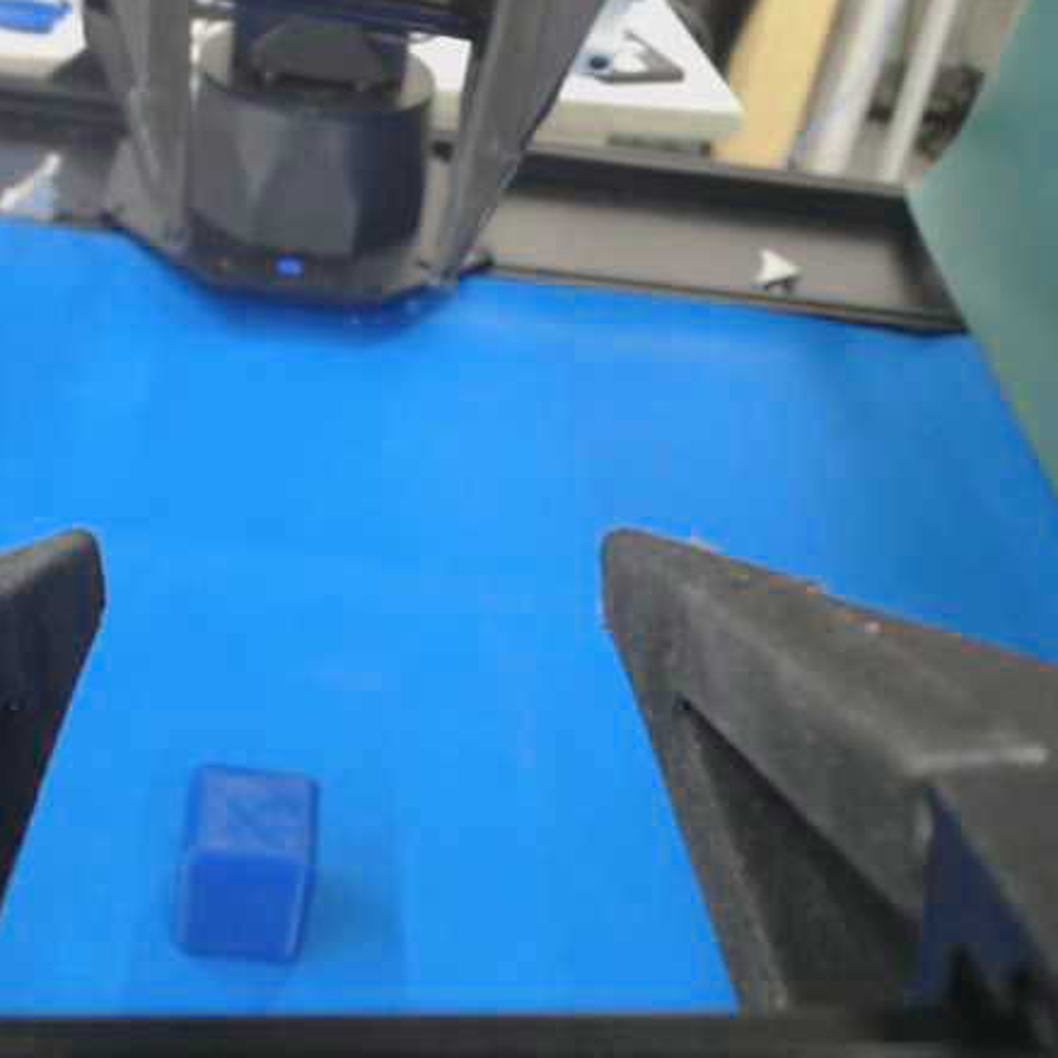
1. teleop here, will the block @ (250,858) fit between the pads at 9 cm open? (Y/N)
Y
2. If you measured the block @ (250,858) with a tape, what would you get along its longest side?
5.5 cm
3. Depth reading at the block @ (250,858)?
43.9 cm
